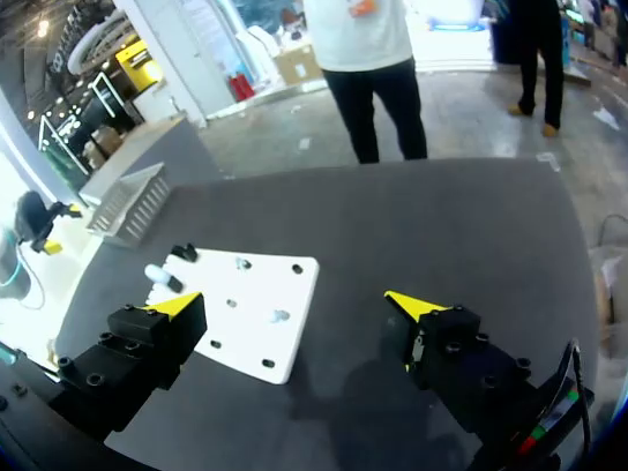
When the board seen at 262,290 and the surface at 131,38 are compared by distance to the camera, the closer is the board seen at 262,290.
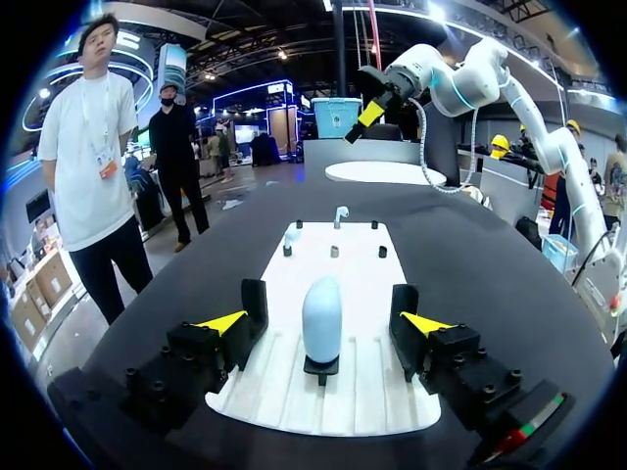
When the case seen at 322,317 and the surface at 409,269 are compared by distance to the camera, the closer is the case seen at 322,317.
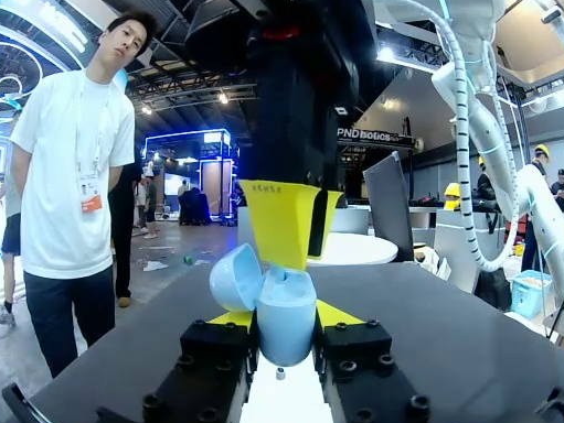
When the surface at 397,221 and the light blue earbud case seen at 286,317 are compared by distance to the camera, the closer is the light blue earbud case seen at 286,317.
